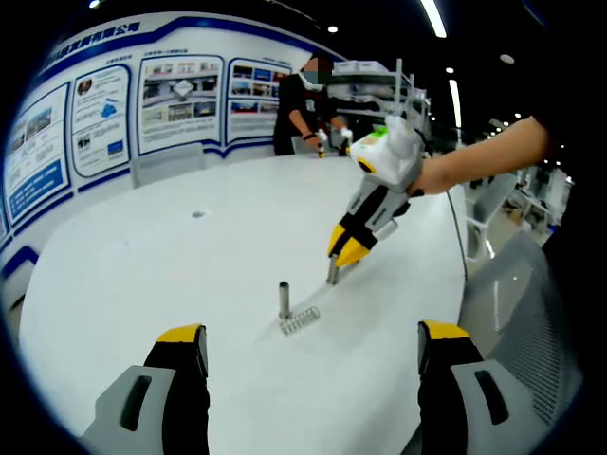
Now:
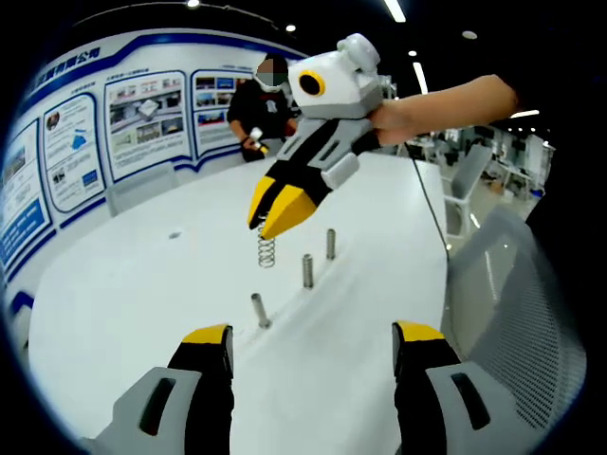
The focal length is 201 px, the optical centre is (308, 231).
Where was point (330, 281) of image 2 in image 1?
[353, 281]
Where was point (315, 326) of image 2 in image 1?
[335, 322]
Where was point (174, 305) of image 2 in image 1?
[192, 282]
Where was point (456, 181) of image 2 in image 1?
[479, 204]
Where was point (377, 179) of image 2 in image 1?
hidden
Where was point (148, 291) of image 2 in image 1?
[165, 264]
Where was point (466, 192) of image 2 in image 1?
[486, 217]
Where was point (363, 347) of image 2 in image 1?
[379, 348]
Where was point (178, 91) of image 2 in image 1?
[215, 76]
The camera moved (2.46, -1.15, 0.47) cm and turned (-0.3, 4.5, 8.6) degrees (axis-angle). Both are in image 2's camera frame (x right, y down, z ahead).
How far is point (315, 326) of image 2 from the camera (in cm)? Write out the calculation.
Same point in image 1: (335, 322)
Lens distortion: too large to triangulate
Depth by eye ≈ 24.1 cm
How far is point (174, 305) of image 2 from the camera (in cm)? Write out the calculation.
Same point in image 1: (192, 282)
Lens distortion: too large to triangulate
Depth by eye ≈ 25.8 cm
